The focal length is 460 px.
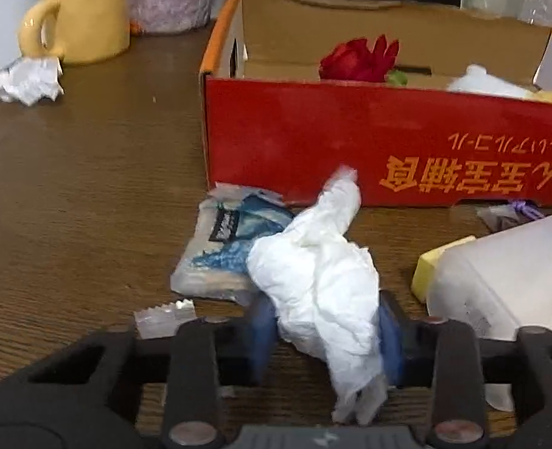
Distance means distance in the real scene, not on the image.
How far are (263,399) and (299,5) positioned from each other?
33.5cm

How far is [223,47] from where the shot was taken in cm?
23.9

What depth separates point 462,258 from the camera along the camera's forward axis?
0.497 ft

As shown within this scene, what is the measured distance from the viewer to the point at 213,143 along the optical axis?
0.679 ft

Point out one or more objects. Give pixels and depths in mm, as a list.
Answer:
- yellow mug (77, 18): 377 mm
- translucent plastic tub (543, 273): 143 mm
- blue-printed packet (227, 247): 188 mm
- crumpled paper scrap (8, 83): 330 mm
- red cardboard box (440, 152): 211 mm
- crumpled white tissue (322, 285): 133 mm

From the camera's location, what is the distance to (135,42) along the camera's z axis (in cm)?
46.1

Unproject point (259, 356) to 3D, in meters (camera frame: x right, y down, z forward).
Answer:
(-0.004, 0.032, 0.106)

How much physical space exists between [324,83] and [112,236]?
124mm

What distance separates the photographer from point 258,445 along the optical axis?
0.196ft

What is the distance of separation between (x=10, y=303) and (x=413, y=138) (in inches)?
7.92

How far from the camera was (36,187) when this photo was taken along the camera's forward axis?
0.24m

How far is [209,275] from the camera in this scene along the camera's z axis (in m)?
0.17

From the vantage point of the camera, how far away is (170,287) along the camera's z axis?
0.18 m

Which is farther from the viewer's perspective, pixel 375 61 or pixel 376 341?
pixel 375 61

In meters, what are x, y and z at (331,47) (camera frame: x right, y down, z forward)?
(0.049, -0.162, 0.393)

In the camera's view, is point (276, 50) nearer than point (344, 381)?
No

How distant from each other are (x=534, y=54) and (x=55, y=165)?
1.471 ft

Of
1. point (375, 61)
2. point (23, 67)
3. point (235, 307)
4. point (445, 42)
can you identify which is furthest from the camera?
point (445, 42)
